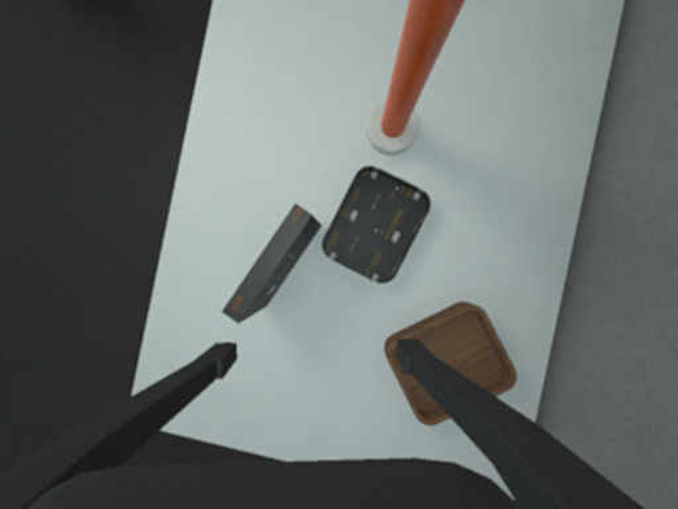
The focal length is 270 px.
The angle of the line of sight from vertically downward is 2°.
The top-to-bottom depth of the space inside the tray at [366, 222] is 24 mm.
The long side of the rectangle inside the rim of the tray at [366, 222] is 175 mm.
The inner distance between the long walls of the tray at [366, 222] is 138 mm.
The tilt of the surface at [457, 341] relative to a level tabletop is 0°.
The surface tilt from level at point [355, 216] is 0°.
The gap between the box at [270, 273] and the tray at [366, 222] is 15 mm.
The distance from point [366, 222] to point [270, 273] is 205 mm.
